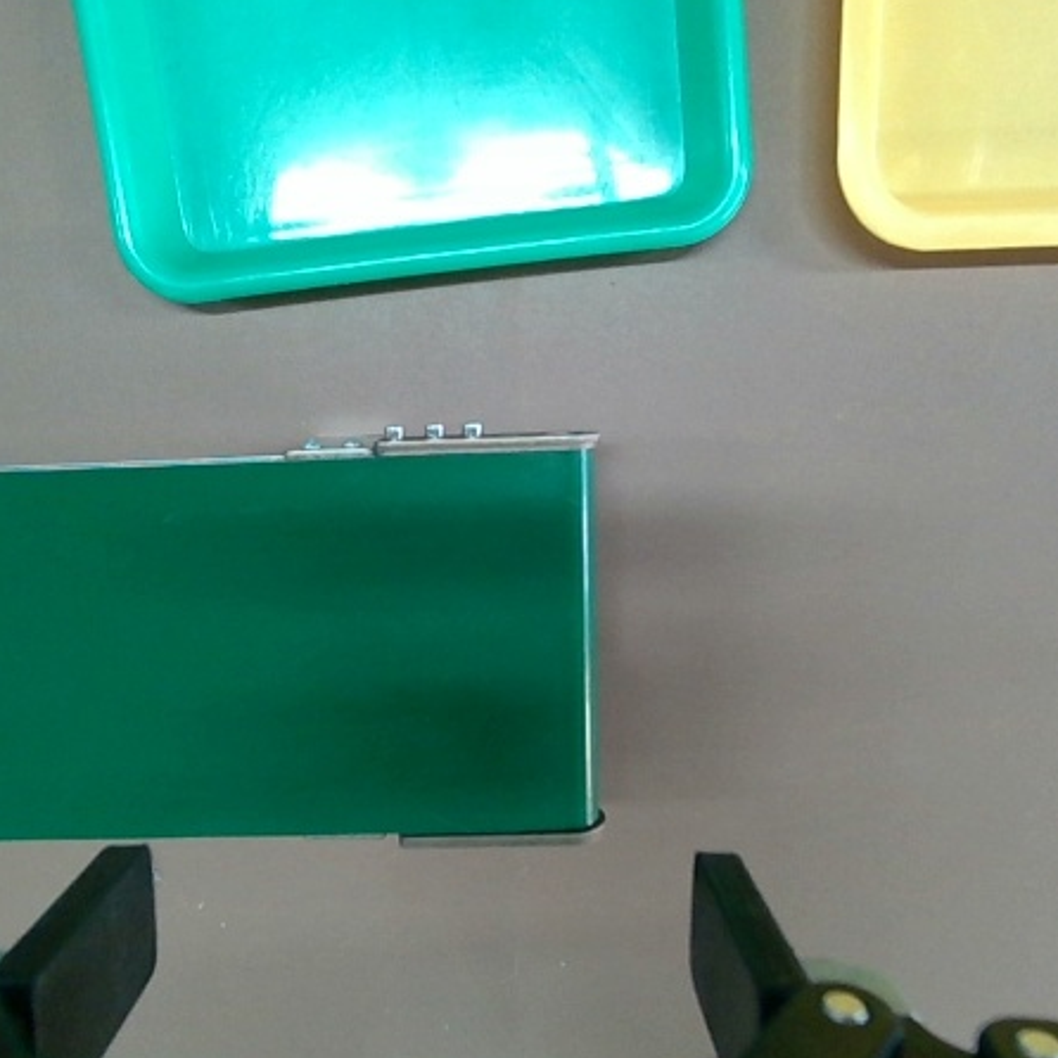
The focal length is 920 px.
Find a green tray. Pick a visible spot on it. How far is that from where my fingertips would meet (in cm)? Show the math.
Where the fingertips would meet: at (431, 876), depth ≈ 16.4 cm
Green tray: at (413, 124), depth ≈ 37.5 cm
Forward = object depth - fingertip depth = 37.5 - 16.4 = 21.1 cm
Right of the fingertips ≈ -2.1 cm
Down from the fingertips ≈ -23.1 cm
Distance = √(forward² + right² + down²) = √(21.1² + (-2.1)² + (-23.1)²) = 31.4 cm
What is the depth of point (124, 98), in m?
0.360
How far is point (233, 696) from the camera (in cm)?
35.1
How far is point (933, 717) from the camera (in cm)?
42.1
